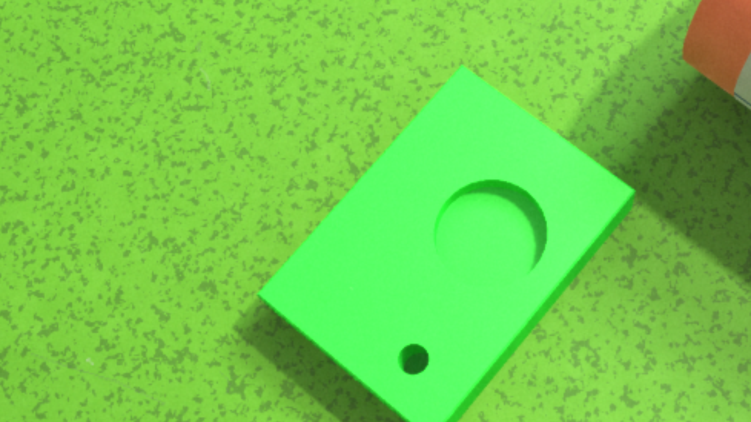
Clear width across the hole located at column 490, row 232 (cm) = 2.7
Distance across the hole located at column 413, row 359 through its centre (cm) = 0.7
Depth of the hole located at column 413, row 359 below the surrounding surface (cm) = 1.1
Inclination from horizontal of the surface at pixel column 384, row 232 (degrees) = 0
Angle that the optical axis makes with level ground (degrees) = 69
